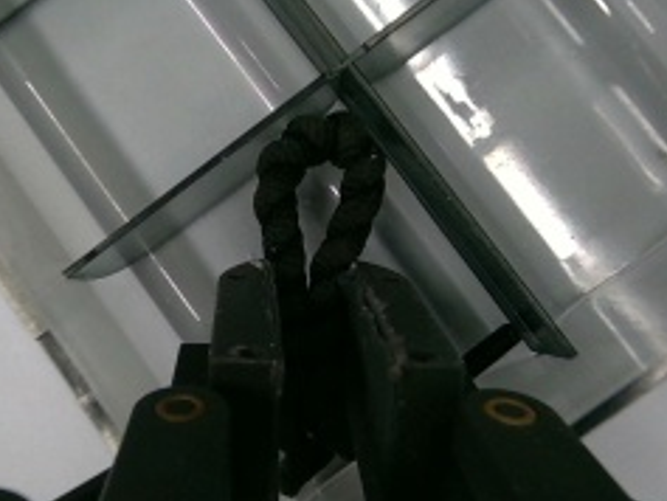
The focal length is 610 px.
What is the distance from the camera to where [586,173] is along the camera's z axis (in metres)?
0.128

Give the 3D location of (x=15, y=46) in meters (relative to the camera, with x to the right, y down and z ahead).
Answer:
(-0.068, -0.044, 0.123)

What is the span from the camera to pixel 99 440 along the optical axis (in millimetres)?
122

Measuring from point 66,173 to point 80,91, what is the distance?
18 mm

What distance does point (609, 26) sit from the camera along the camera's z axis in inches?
5.09

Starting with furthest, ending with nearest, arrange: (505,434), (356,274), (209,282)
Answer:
1. (209,282)
2. (356,274)
3. (505,434)

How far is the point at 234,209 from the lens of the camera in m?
0.124

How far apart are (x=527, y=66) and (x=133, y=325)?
0.311 ft

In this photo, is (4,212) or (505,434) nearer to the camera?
(505,434)

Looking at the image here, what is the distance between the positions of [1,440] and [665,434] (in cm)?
13.4

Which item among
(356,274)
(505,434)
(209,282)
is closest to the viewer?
(505,434)

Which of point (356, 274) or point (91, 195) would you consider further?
point (91, 195)

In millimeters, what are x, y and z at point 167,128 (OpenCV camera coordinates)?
(-35, -25, 124)

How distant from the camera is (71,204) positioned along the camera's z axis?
0.123 meters

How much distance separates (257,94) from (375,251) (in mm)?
40

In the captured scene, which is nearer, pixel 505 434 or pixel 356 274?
pixel 505 434

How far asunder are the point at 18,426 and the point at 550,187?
12.0 cm

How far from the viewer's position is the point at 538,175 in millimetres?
127

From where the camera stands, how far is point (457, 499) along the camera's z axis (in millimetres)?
70

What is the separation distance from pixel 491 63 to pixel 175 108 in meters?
0.064

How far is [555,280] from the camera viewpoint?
12.6 centimetres

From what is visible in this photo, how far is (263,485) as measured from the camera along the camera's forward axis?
0.071 m

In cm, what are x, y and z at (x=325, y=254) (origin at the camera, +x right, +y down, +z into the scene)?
(-0.2, 0.1, 9.2)
